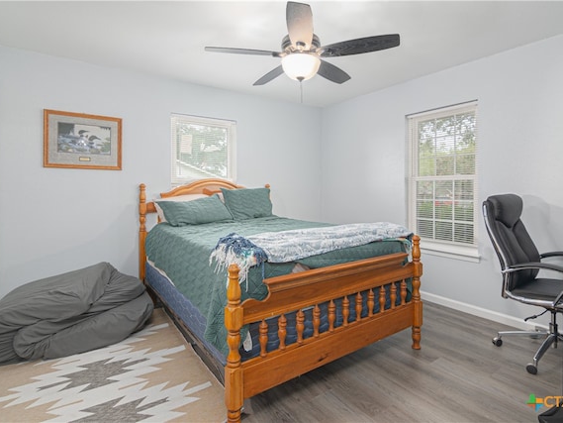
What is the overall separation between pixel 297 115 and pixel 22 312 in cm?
386

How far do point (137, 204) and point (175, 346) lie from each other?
1.74 metres

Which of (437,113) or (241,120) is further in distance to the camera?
(241,120)

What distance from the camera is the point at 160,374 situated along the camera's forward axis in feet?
7.35

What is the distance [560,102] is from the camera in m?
2.60

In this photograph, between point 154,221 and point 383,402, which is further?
point 154,221

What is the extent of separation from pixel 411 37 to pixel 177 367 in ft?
10.3

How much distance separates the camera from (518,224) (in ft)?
8.62

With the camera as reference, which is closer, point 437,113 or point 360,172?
point 437,113

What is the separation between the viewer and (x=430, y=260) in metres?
3.67

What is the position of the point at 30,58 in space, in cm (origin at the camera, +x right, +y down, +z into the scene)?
(-234, -142, 317)

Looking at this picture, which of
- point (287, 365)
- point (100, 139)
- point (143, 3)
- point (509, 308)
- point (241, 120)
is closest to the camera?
point (287, 365)

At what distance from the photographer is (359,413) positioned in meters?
1.80

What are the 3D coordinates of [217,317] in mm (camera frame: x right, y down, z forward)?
(-345, 571, 1797)

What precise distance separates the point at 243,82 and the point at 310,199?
1.97m

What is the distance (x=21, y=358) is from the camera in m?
2.44

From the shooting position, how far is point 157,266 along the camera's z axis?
3.18 m

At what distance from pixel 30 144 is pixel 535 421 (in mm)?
4345

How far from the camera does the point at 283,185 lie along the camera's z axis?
478 centimetres

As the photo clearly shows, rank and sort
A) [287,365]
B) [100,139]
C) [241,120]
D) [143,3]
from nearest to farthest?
[287,365]
[143,3]
[100,139]
[241,120]

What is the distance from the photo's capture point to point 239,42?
2.82m

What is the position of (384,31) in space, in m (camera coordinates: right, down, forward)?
(0.82, -1.44, 2.60)

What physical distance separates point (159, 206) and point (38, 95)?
4.90ft
